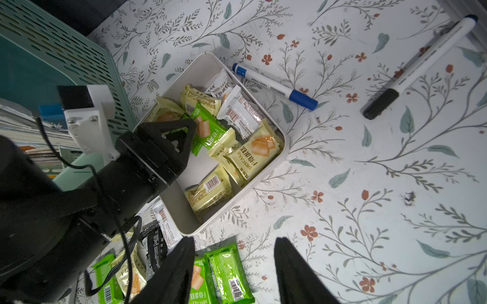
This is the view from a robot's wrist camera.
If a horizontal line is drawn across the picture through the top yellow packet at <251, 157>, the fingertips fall below it.
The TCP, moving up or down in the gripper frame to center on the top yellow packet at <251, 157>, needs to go 2.4cm down.
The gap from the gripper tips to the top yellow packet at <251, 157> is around 14.0cm.
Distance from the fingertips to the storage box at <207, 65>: 25.4cm.
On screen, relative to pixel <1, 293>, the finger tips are higher.
